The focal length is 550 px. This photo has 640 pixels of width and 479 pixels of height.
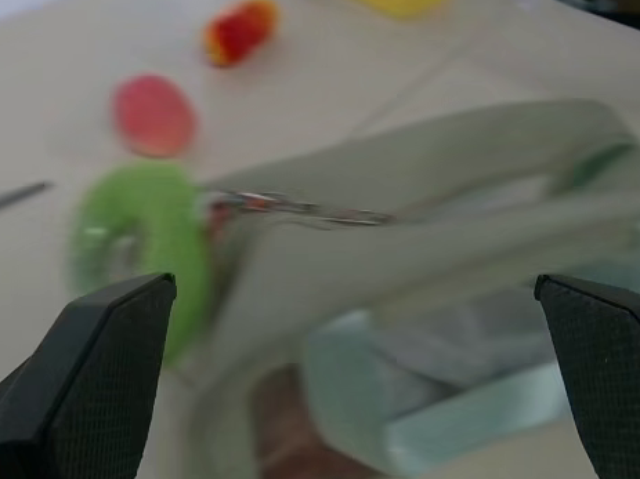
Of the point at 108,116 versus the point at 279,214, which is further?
the point at 108,116

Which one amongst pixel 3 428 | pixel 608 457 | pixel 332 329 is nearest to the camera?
pixel 3 428

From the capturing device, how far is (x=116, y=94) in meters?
0.408

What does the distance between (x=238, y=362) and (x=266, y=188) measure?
0.225 feet

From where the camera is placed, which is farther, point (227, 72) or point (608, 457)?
point (227, 72)

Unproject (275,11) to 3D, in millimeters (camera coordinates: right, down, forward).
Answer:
(-45, -230, 552)

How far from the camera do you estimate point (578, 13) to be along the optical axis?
72.5 cm

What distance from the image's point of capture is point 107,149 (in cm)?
43.2

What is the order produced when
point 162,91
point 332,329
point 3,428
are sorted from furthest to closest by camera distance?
point 162,91, point 332,329, point 3,428

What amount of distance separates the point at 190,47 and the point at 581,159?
41.8cm

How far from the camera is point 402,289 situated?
0.176m

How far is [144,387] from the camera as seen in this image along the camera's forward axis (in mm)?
84

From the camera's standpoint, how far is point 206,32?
19.45 inches

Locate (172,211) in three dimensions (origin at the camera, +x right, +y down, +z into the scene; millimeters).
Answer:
(-51, -9, 186)

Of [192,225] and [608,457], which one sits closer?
[608,457]

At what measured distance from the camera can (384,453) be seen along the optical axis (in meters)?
0.204

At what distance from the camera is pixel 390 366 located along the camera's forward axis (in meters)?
0.202

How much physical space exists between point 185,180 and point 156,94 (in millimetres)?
245

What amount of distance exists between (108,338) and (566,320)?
0.074 m

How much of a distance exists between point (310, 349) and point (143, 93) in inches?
11.89

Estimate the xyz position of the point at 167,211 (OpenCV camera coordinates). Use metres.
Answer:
(-0.052, -0.009, 0.186)

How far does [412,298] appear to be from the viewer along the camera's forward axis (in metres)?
0.179
